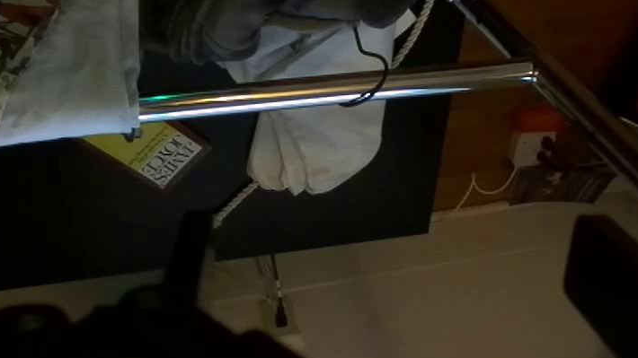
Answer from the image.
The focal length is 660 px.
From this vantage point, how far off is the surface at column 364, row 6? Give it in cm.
approx. 51.9 cm
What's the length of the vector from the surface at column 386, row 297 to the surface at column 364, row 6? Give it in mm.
approx. 1126 mm
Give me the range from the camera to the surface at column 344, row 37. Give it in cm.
approx. 84.6 cm
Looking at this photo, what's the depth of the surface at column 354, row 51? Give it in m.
approx. 0.850 m
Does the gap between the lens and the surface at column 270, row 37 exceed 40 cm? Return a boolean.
true
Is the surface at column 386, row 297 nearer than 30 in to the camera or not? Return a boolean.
false
